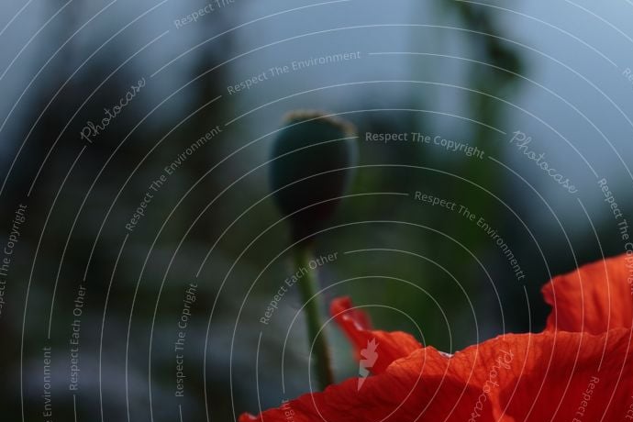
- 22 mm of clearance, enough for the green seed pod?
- Yes
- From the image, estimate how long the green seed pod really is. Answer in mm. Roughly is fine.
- Roughly 19 mm at its longest.
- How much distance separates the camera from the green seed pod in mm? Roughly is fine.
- Looks like 195 mm.
